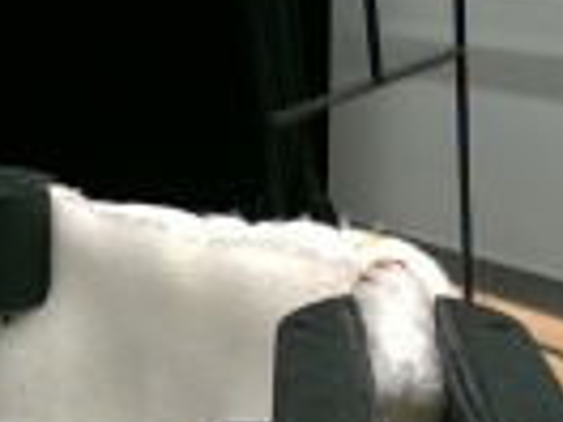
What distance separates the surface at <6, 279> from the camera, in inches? about 7 in
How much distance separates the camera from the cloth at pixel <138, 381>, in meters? about 0.16 m
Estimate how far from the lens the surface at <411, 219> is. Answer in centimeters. about 191 cm
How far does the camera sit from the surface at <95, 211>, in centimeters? about 17 cm
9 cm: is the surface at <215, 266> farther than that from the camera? yes
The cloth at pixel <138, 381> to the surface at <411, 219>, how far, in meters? about 1.77 m
